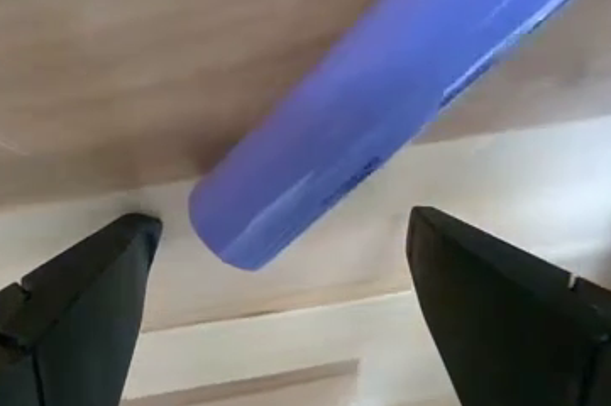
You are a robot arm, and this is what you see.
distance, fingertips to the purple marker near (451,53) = 1.9 inches
